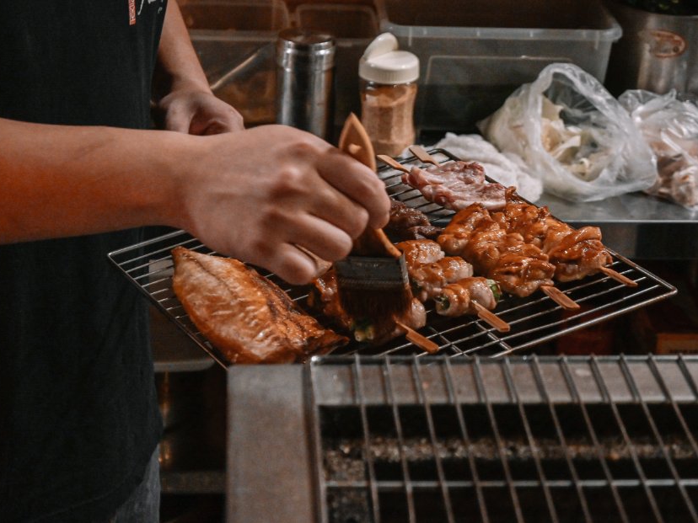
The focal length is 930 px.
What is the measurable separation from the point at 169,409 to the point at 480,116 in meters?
1.49

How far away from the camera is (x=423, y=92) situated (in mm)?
3191

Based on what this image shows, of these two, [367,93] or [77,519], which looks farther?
[367,93]

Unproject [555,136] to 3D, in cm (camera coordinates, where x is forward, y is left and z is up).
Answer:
(307, -68, 41)

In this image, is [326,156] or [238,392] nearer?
[238,392]

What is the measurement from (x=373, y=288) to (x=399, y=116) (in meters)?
1.45

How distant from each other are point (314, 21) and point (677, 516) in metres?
2.81

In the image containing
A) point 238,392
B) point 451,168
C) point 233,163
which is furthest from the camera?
point 451,168

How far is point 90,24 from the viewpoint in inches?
67.1

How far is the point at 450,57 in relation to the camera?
3125mm

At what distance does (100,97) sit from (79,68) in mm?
70

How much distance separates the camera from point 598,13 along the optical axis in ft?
10.8

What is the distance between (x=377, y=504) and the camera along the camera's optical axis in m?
0.89

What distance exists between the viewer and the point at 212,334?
1.76m

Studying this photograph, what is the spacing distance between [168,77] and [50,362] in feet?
2.33

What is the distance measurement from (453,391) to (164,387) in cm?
239

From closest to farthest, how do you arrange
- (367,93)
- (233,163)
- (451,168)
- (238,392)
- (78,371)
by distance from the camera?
(238,392) < (233,163) < (78,371) < (451,168) < (367,93)

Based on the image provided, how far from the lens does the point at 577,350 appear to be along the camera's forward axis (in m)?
3.27

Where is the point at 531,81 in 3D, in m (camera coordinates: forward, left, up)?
(3.20, -0.63, 0.62)

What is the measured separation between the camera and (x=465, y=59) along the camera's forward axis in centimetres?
313

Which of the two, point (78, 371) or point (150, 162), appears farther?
point (78, 371)

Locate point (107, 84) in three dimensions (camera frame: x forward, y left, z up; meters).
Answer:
(1.77, 0.46, 0.33)

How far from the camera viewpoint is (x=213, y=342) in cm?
176
